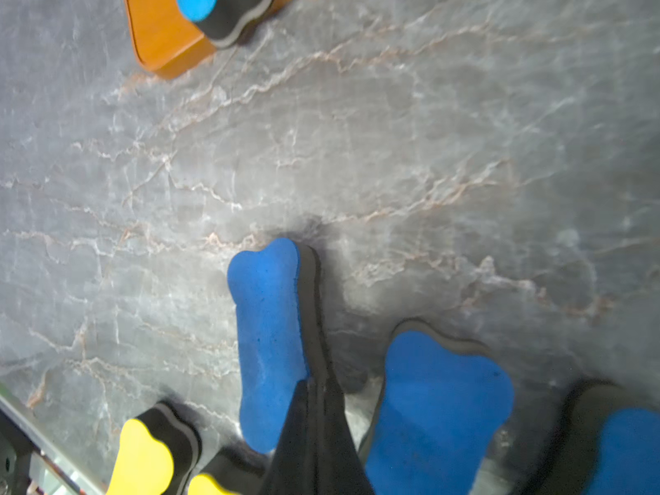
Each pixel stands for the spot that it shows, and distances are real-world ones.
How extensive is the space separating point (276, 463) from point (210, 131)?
13.9 cm

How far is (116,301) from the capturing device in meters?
0.170

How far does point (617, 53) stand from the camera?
0.302 feet

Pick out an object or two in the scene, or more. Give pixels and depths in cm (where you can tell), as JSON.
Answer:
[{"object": "blue eraser", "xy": [269, 342]}, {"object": "bench", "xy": [427, 149], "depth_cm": 11.0}]

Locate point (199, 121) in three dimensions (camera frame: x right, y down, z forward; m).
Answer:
(-0.071, -0.064, 0.144)

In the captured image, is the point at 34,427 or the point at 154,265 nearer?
the point at 154,265

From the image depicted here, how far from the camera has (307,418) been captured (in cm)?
8.7

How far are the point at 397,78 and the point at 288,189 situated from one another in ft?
0.204

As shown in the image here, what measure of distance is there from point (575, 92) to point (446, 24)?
0.161ft

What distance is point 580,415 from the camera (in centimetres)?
9.3

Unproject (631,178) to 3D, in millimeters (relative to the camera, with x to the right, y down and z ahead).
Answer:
(93, -20, 93)

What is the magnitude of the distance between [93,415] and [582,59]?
0.308m

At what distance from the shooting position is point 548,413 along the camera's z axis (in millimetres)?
103

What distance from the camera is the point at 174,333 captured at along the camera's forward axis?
0.509 feet

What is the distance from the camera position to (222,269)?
5.61 inches

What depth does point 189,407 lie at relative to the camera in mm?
154

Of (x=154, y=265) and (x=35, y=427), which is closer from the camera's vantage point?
(x=154, y=265)

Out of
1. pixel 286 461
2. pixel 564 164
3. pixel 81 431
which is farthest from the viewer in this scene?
pixel 81 431
